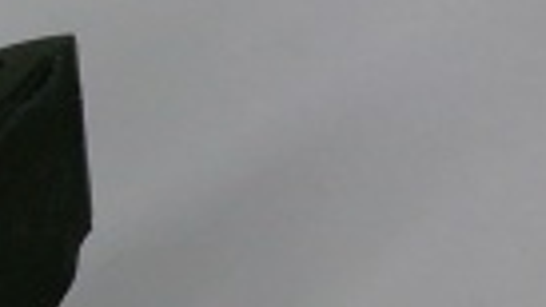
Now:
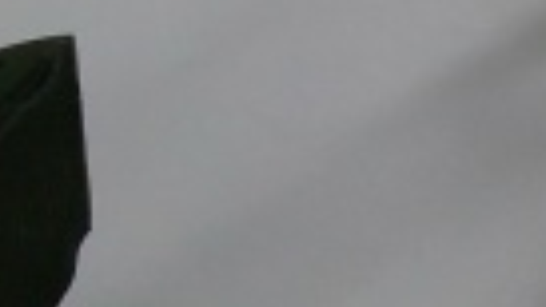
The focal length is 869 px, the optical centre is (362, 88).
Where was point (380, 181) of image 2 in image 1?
[397, 103]
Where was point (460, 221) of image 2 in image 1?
[483, 150]
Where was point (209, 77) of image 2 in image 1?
out of view
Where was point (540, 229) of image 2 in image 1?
out of view
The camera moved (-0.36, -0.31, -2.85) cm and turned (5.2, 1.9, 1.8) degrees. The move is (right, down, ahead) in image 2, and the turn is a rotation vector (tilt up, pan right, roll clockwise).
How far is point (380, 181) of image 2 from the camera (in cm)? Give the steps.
Same point in image 1: (397, 103)
Lens distortion: small
With the camera's turn undone = (397, 103) rotated by (-5.2, -1.9, -1.8) degrees = (370, 182)
Parallax in x = 370 - 380 = -10 px
Pixels from centre = 370 - 362 = 8 px
Depth = (focal length * move right - pixels from centre * move ahead) / parallax = (869 * (-0.36) - 8 * (-2.85)) / (-10) = (-312.84 - (-22.8)) / (-10) = -290.04 / (-10) = 29.0 cm
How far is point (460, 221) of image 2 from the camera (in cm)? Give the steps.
Same point in image 1: (483, 150)
Lens distortion: small
With the camera's turn undone = (483, 150) rotated by (-5.2, -1.9, -1.8) degrees = (458, 226)
Parallax in y = 226 - 221 = 5 px, too small to triangulate
Estimated depth: about 28.6 cm
